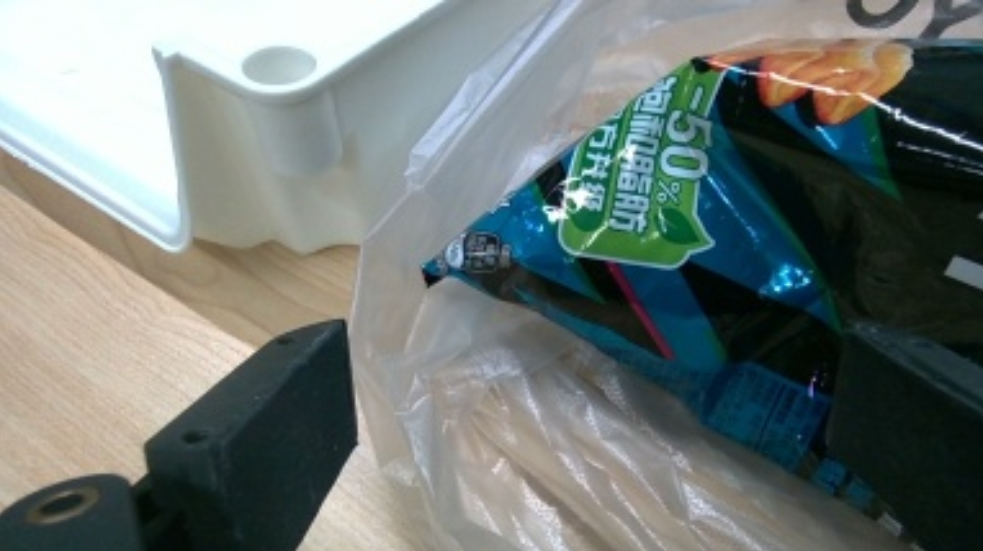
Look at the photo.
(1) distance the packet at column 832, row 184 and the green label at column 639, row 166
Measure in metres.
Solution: about 0.041 meters
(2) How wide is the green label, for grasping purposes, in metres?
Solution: about 0.032 meters
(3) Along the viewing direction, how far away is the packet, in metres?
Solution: about 0.115 meters
